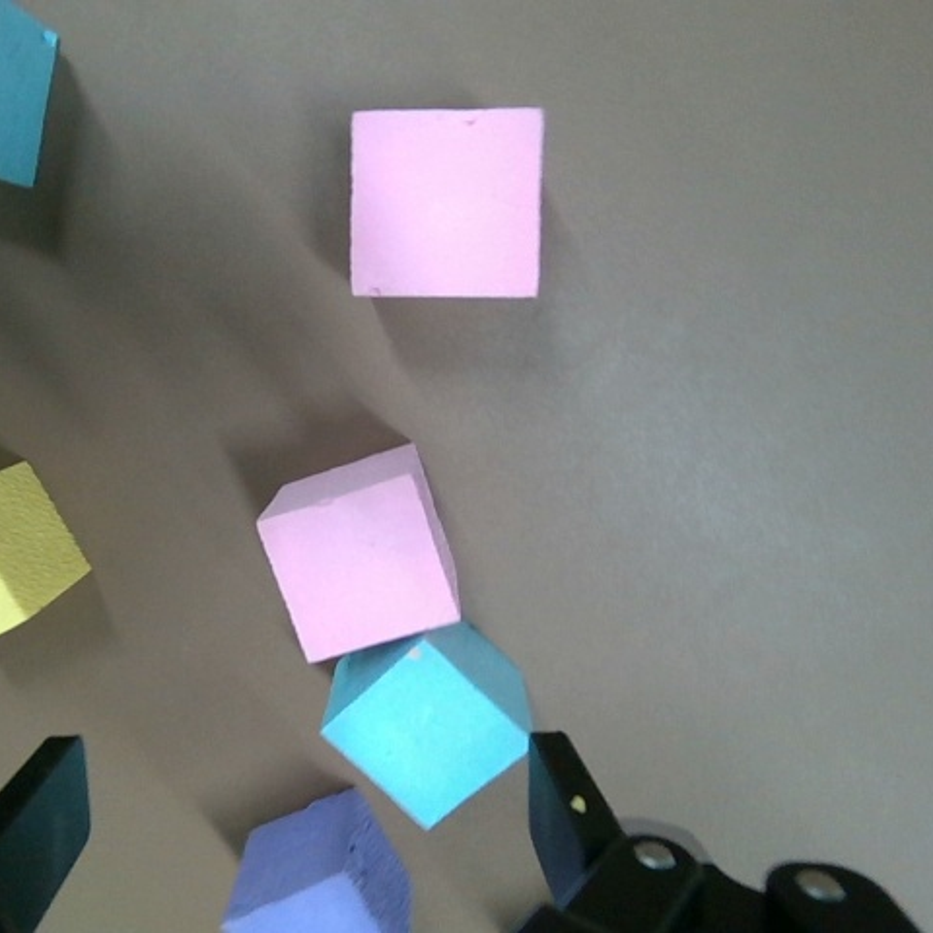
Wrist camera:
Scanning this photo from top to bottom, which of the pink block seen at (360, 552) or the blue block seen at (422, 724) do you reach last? The blue block
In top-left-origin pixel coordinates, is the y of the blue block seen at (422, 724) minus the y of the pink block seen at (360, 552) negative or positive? Positive
